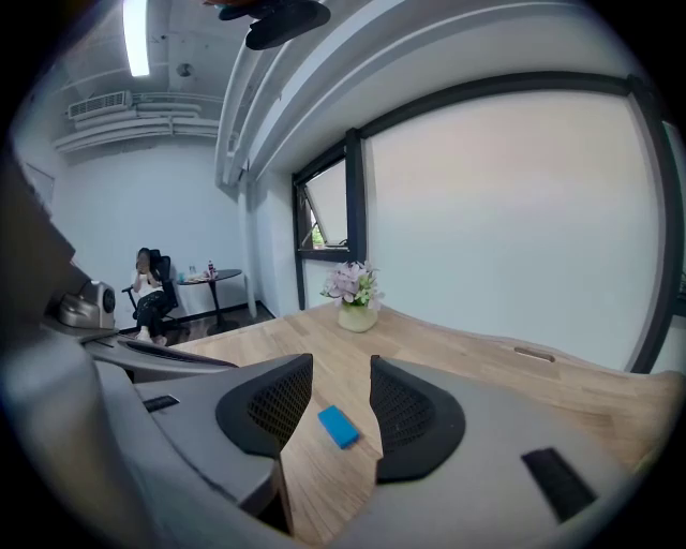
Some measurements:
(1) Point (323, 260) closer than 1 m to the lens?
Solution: No.
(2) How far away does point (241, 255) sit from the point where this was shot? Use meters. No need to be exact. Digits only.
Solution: 2.1
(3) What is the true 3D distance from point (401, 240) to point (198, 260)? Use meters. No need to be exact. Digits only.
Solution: 2.5
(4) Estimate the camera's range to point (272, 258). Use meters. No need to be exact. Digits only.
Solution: 1.6
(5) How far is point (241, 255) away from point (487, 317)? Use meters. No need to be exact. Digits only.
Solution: 2.6
